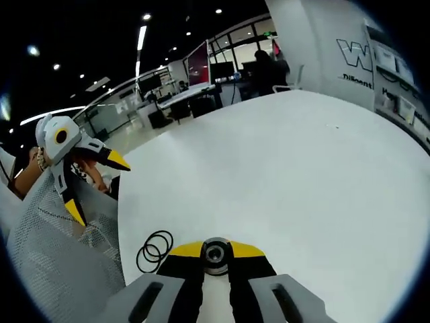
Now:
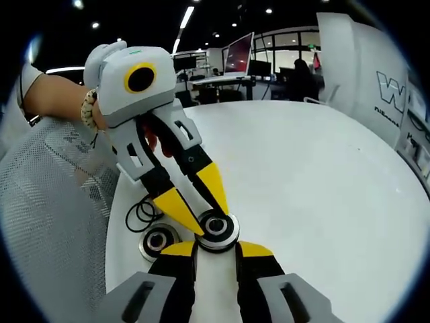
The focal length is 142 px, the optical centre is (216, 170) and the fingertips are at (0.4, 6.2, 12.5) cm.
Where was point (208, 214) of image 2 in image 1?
[206, 244]
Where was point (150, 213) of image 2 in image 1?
[156, 254]
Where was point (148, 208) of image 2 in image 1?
[153, 250]
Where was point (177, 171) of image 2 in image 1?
[163, 201]
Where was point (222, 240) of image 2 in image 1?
[220, 266]
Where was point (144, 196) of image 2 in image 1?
[146, 239]
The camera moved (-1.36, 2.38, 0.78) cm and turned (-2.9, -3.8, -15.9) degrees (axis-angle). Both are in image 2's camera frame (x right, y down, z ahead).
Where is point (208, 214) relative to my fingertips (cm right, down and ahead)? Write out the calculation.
Same point in image 1: (206, 244)
Lens distortion: too large to triangulate
Depth by eye ≈ 13.1 cm
Right of the camera = (x − centre x) × depth ÷ focal length = (208 − 216) × 13.1 ÷ 142 = -0.7 cm
Down from the camera = (y − centre y) × depth ÷ focal length = (214 − 170) × 13.1 ÷ 142 = 4.1 cm
From the fingertips = (right, down, depth) − fingertips = (-0.7, 4.1, 13.1) − (0.4, 6.2, 12.5) = (-1.1, -2.1, 0.6) cm
Between the fingers? no
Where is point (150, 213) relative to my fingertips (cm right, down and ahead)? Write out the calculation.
Same point in image 1: (156, 254)
Lens distortion: too large to triangulate
Depth by eye ≈ 15.5 cm
Right of the camera ≈ -8.1 cm
Down from the camera ≈ 5.2 cm
From the fingertips = (right, down, depth) − fingertips = (-8.1, 5.2, 15.5) − (0.4, 6.2, 12.5) = (-8.5, -1.0, 3.0) cm
Between the fingers? no
